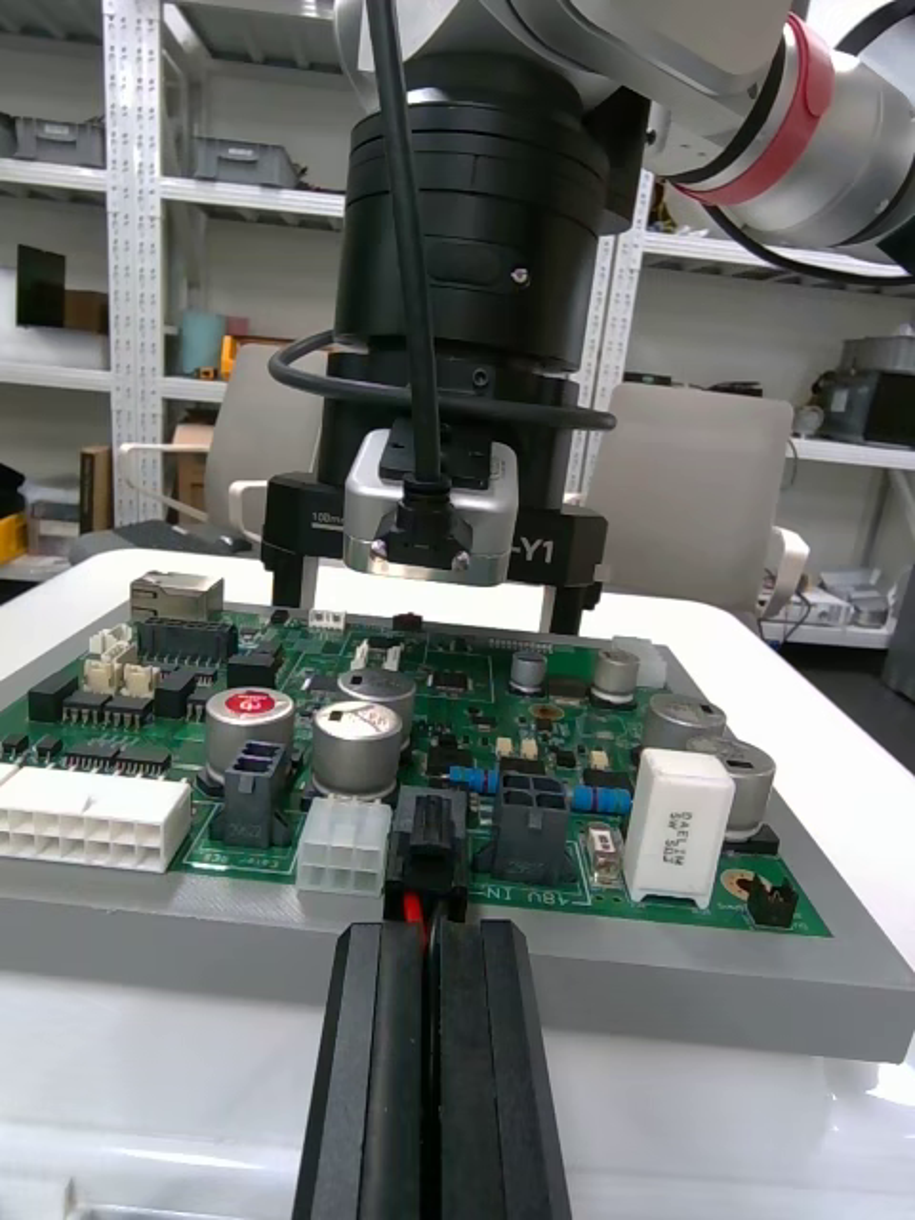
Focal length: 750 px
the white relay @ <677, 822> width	1.6 cm.
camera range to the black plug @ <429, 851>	12.3 cm.
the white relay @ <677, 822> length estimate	2.6 cm.
